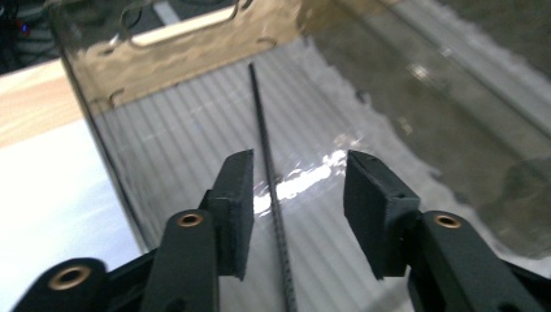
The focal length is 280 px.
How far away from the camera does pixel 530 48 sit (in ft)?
0.830

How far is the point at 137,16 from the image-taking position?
0.183 m

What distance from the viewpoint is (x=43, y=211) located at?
17.1cm

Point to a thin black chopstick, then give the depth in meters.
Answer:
[268,176], 0.193 meters

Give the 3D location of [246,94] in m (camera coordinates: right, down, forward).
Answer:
(-0.023, -0.049, 0.227)

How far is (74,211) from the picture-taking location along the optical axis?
173mm

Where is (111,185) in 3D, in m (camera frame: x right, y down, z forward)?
(-0.106, 0.020, 0.182)

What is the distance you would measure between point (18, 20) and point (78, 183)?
5.093 feet

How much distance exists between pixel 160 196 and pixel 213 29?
13.4cm

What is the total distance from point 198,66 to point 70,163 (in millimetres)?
116

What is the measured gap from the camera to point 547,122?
239 millimetres

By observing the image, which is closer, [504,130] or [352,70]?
[504,130]

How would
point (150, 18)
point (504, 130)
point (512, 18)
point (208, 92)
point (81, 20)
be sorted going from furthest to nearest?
point (512, 18), point (208, 92), point (150, 18), point (81, 20), point (504, 130)

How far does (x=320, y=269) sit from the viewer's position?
16.7 centimetres

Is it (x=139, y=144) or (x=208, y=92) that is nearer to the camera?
(x=139, y=144)

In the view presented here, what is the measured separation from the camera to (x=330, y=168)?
20.0cm

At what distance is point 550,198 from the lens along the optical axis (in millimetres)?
144

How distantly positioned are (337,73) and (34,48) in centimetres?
145.4
